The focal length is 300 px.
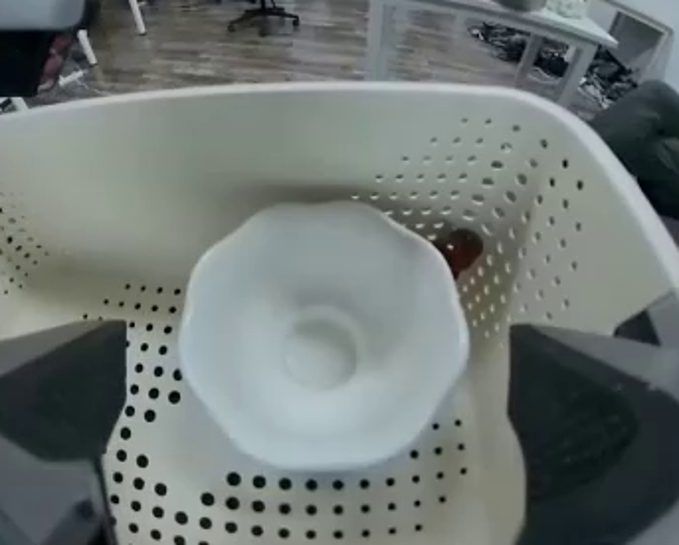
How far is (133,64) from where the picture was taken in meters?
1.687

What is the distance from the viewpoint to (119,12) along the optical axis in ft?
7.897

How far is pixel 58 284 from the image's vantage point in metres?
0.191

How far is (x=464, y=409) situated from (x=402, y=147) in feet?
0.512

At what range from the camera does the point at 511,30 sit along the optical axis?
206.4 centimetres

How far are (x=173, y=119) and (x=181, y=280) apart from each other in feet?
0.422

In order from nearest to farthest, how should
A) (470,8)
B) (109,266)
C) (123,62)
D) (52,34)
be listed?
(52,34)
(109,266)
(470,8)
(123,62)

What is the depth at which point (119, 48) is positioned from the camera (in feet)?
6.041

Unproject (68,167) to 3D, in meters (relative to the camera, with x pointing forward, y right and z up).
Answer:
(0.108, -0.136, 0.043)

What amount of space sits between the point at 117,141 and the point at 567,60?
3.182 metres

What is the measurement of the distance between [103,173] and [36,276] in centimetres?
17.0

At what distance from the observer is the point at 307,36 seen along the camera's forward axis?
77.27 inches

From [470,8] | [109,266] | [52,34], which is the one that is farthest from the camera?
[470,8]

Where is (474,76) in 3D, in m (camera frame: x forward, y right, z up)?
(1.742, 1.017, 1.331)

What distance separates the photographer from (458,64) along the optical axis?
1816mm

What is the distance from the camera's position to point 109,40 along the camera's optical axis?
1.940m

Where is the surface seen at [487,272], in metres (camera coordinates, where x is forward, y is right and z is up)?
(0.165, 0.083, -0.003)

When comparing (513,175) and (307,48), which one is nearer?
(513,175)

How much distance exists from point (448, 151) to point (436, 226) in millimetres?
49

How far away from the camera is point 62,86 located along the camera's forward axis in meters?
1.503

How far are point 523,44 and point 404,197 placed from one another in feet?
10.174

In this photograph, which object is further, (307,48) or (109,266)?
(307,48)

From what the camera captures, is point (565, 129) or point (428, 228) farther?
point (428, 228)
